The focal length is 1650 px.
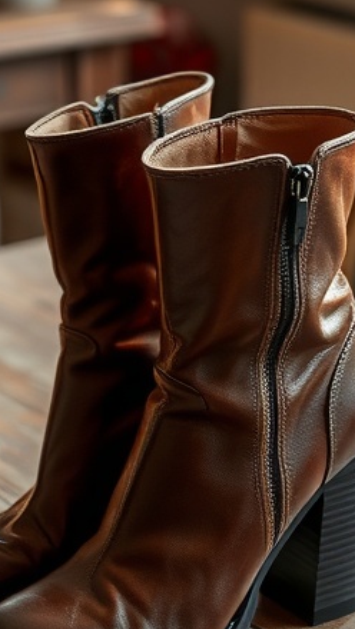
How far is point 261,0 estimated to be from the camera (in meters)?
2.54

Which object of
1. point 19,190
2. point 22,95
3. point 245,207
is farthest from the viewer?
point 19,190

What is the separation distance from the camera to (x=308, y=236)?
0.91 metres

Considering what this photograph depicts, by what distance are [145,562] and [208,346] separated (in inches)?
4.9

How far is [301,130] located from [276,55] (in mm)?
1452

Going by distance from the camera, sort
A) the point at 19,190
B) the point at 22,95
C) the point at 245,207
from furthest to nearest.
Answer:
the point at 19,190, the point at 22,95, the point at 245,207

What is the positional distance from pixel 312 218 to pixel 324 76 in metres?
1.46

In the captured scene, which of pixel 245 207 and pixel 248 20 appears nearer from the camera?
pixel 245 207

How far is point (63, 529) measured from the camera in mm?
1014

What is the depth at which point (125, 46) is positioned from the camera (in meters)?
2.42

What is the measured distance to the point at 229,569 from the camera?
936mm

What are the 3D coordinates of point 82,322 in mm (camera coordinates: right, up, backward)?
(-58, -5, -1006)

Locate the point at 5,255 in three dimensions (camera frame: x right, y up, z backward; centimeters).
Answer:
(-17, 6, -166)

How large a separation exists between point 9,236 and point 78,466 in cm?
184

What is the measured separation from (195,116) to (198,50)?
1.57 m

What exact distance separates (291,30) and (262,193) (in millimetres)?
1532

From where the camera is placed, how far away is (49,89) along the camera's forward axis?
2370 millimetres

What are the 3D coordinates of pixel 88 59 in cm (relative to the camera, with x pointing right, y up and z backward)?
(-13, 37, -238)

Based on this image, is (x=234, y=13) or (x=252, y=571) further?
(x=234, y=13)

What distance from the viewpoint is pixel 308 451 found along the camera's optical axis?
961mm

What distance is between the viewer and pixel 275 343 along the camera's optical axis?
93cm

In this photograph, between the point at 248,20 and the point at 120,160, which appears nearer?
the point at 120,160

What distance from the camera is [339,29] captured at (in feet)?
7.63
